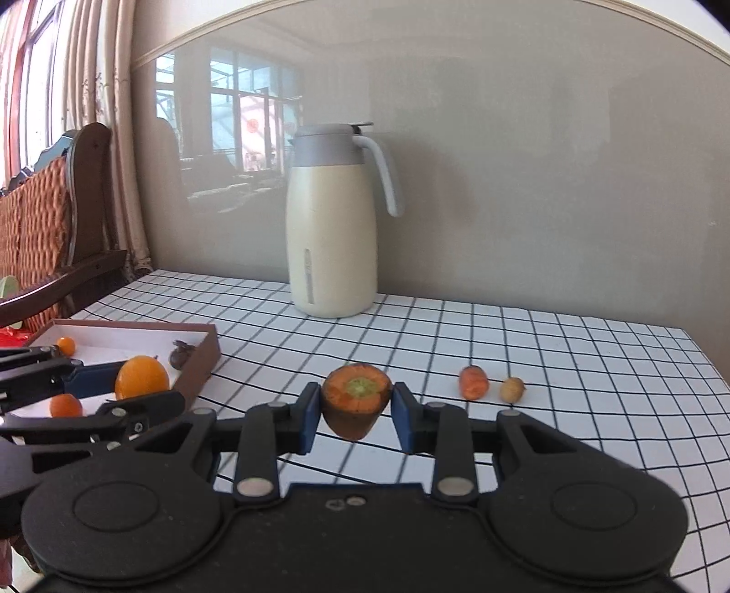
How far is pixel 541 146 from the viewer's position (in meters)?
0.419

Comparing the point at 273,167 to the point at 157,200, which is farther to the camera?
the point at 157,200

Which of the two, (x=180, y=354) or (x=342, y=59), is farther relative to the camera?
(x=342, y=59)

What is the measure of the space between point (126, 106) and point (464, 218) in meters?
0.813

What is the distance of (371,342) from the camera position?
0.437m

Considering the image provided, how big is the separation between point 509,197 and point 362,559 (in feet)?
1.749

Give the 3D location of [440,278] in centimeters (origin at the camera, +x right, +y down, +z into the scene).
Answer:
(14.2, -5.2, 56.1)

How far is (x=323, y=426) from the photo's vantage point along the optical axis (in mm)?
304

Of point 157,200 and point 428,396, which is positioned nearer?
point 428,396

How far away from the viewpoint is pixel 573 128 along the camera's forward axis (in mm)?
386

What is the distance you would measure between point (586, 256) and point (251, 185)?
2.016ft

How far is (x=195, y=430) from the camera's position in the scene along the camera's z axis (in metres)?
0.076

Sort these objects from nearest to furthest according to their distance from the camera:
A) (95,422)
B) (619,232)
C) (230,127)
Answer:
1. (95,422)
2. (619,232)
3. (230,127)

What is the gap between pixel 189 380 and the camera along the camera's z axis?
319 mm

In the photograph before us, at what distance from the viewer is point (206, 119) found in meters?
0.575

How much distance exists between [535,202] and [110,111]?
0.953 m

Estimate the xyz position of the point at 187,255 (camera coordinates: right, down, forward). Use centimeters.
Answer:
(-39.9, -12.9, 73.1)

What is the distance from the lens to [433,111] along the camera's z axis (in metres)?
0.453

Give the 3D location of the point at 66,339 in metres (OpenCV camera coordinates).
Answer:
(-0.439, 0.044, 0.376)

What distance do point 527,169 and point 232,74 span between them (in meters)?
0.566

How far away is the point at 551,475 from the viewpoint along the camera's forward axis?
55 mm

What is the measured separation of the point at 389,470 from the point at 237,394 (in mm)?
183

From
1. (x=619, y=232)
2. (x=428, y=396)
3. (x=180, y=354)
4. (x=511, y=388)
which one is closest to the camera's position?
(x=511, y=388)
